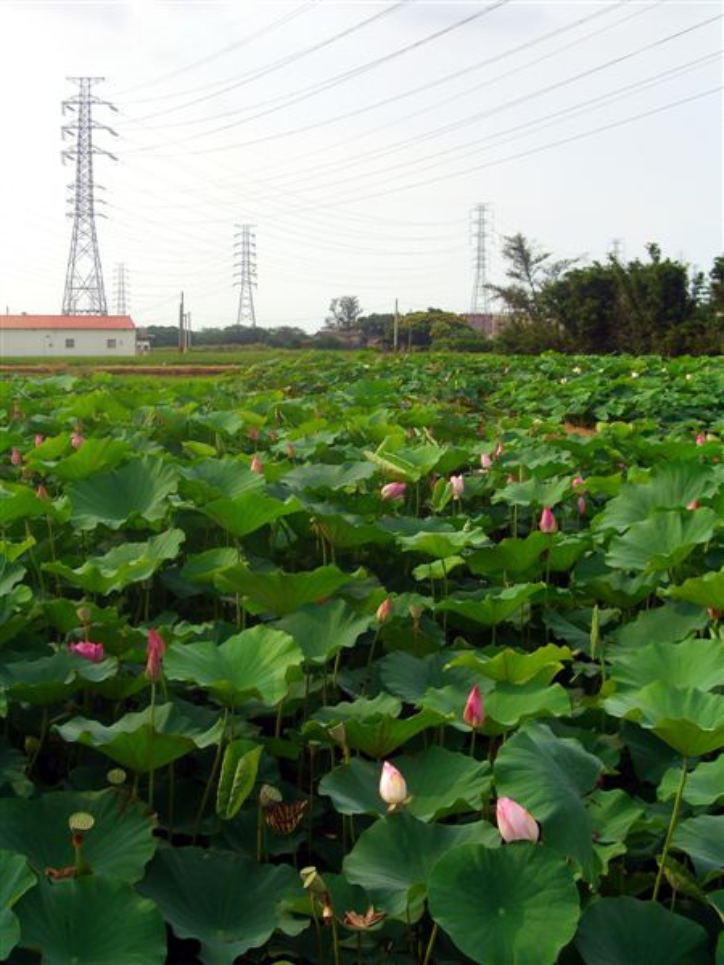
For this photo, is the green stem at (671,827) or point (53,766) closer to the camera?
the green stem at (671,827)
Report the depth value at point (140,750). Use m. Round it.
4.5 m
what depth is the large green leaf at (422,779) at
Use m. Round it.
4.5 m
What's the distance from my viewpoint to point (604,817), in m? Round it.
4.3 m
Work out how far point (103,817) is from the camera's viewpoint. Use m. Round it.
4.4 m
